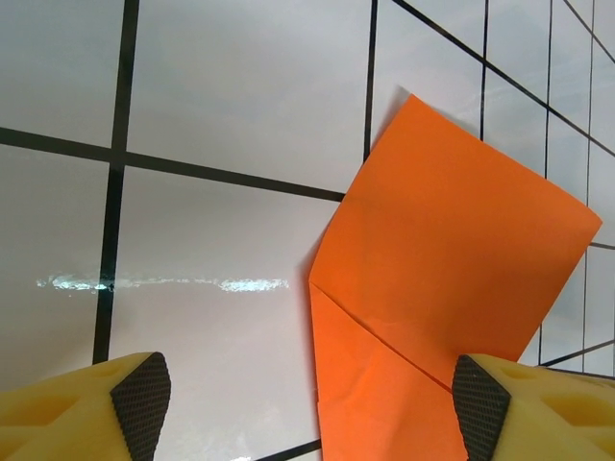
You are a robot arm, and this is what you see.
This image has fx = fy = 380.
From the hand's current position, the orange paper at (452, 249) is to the right.
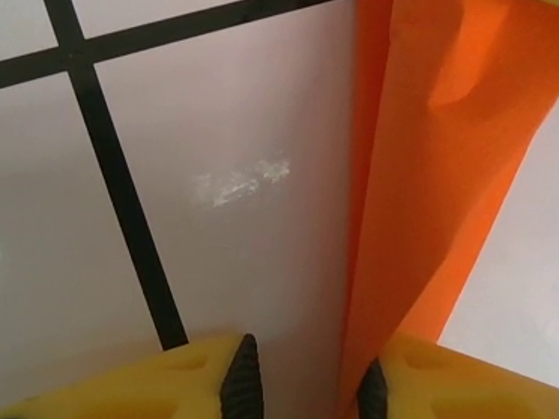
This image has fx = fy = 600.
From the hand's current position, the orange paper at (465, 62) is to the right.
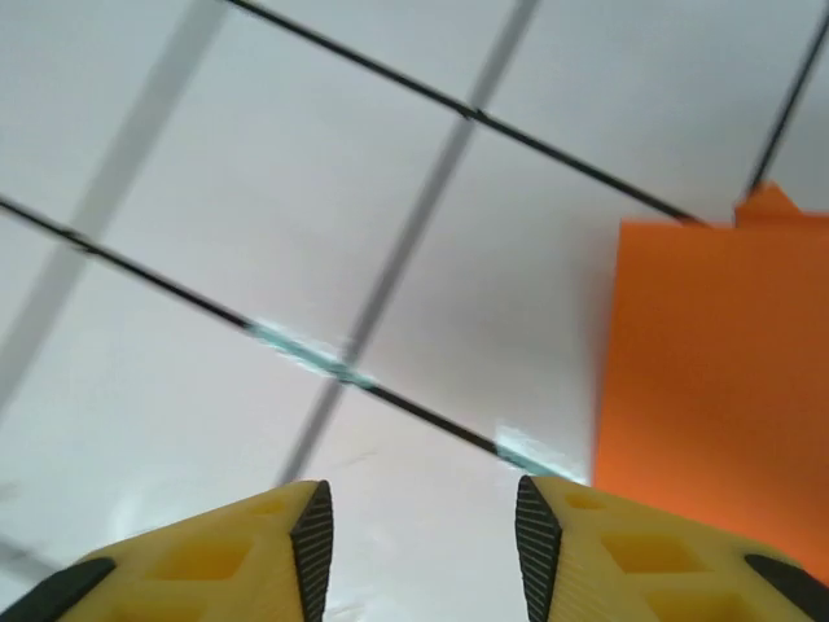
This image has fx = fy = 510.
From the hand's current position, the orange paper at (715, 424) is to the right.
